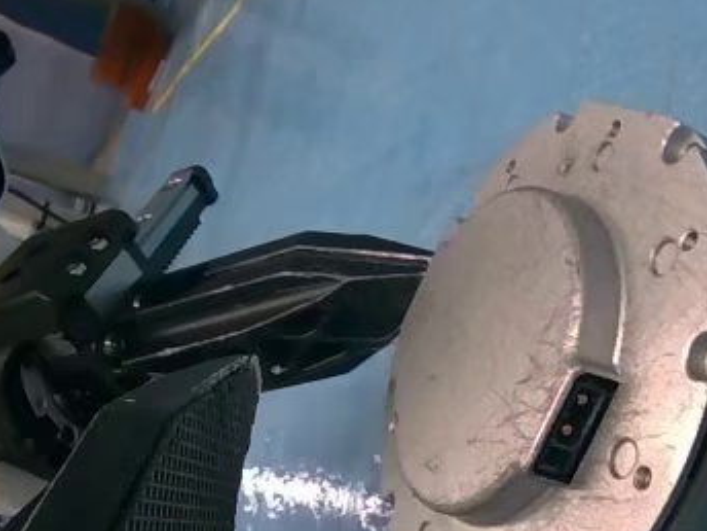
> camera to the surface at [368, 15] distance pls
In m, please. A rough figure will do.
0.40 m.
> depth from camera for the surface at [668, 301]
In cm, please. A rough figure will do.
11 cm.
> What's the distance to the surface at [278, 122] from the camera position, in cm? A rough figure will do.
49 cm.
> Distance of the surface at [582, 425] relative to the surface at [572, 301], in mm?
18 mm.
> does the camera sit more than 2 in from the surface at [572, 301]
Yes.
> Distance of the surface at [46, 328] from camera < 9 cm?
No.
